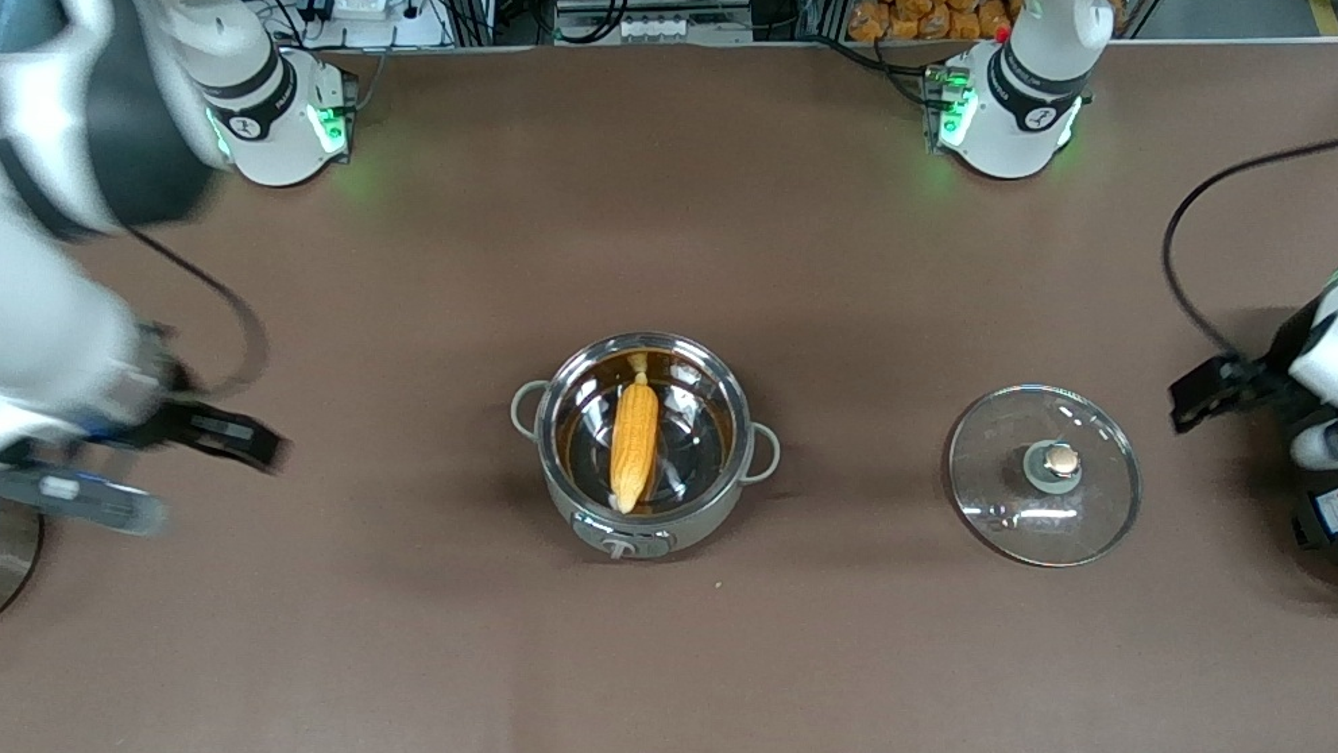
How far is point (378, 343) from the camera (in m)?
1.19
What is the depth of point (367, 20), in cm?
227.2
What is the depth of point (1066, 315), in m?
1.19
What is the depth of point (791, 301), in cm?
120.0
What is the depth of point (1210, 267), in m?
1.21
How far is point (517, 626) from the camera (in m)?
1.05
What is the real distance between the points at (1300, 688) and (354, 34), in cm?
235.5
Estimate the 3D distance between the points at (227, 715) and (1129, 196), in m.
1.36
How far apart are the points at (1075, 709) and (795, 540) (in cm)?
36.4
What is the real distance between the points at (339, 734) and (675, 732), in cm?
38.4
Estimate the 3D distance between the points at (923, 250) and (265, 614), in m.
0.98
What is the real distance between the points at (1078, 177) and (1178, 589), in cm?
58.2
